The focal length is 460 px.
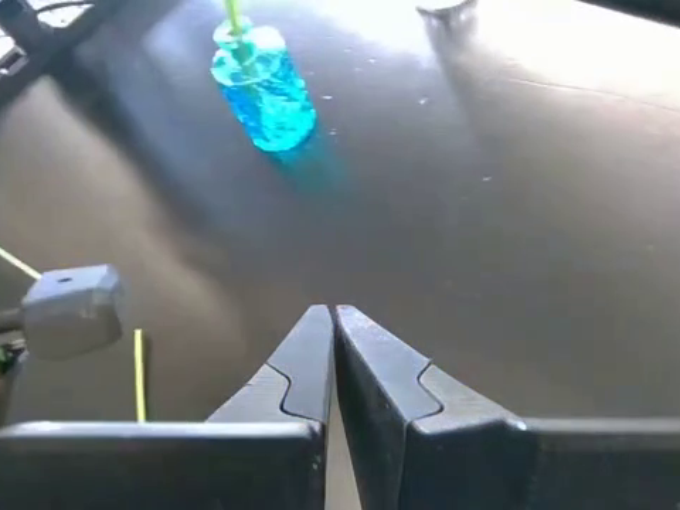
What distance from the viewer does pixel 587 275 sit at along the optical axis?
0.301m

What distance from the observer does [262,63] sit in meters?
0.356

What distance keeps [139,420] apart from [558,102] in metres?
0.413

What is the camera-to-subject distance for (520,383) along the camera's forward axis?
0.938 feet

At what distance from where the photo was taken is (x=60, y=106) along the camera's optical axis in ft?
2.108

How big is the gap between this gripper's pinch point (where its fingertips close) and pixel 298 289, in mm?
259

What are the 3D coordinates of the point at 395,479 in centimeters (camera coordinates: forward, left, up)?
(6.5, -0.8, -3.1)

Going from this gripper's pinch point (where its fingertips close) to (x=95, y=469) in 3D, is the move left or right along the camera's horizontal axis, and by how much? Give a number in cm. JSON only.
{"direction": "left", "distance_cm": 1.8}

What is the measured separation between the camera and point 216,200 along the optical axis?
17.32 inches

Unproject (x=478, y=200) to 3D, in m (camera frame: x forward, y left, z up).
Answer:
(0.348, -0.100, 0.040)

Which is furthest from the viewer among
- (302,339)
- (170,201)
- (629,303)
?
(170,201)

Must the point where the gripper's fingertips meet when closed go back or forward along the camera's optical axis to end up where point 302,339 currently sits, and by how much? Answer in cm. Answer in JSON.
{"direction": "back", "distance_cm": 2.5}

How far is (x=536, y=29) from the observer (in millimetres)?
400

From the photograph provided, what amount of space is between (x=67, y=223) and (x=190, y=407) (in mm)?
301

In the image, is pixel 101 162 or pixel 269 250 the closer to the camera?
pixel 269 250

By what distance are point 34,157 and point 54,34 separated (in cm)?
19.8

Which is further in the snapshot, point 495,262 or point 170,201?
point 170,201

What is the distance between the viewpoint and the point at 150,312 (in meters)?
0.409

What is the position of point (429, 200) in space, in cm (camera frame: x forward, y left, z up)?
(36.2, -6.8, 4.2)

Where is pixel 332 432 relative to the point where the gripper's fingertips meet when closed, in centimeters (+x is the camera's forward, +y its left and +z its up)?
(19.8, 0.6, -10.1)

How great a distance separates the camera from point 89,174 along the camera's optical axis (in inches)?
21.14

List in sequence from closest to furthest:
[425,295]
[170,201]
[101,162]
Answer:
1. [425,295]
2. [170,201]
3. [101,162]

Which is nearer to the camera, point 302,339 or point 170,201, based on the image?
point 302,339

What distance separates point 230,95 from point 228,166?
89 mm

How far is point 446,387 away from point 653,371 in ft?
0.840

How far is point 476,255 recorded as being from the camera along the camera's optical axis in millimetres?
330

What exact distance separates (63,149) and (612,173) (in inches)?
24.56
